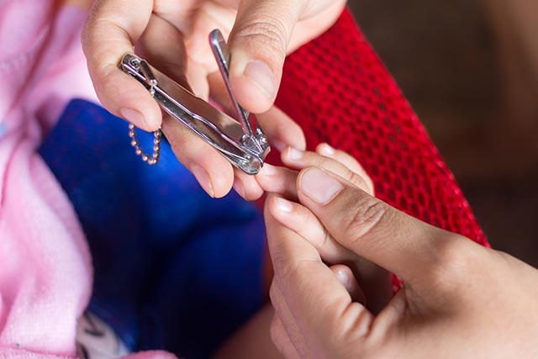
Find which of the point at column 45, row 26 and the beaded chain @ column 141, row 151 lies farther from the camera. the point at column 45, row 26
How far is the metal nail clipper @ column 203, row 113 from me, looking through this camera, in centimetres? 30.8 centimetres
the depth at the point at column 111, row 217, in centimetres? 38.9 centimetres
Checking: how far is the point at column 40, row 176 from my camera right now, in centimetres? 37.8 centimetres
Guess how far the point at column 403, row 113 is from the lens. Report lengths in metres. 0.400 metres
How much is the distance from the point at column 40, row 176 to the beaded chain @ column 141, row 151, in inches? 2.3 inches
